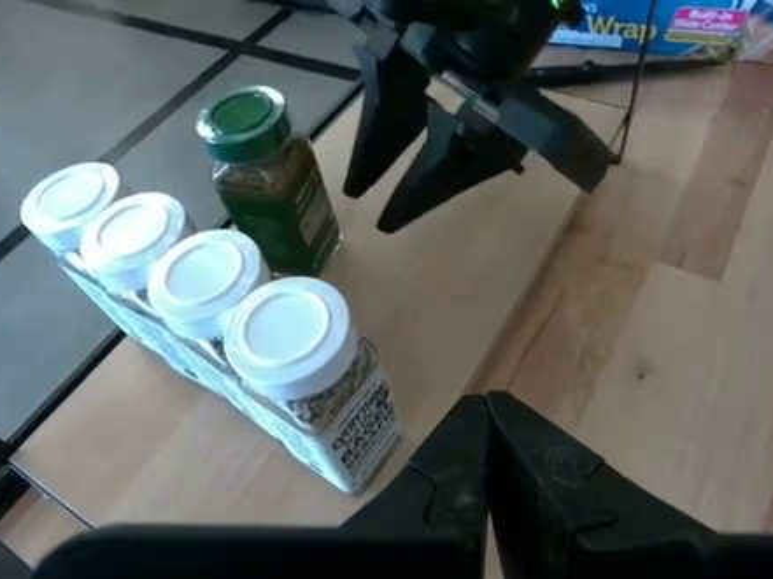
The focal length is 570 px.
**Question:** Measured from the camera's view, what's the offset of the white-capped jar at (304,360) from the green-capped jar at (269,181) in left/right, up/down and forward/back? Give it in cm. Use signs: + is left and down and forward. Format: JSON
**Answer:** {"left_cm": -3.8, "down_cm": 8.2, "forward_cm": -9.5}

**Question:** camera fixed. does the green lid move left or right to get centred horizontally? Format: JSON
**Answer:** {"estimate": "right"}

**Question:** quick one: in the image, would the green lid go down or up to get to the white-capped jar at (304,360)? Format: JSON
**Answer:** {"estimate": "down"}

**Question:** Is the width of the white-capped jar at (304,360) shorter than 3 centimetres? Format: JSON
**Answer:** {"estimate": false}

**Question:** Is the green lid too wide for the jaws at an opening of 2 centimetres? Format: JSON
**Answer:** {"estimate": true}

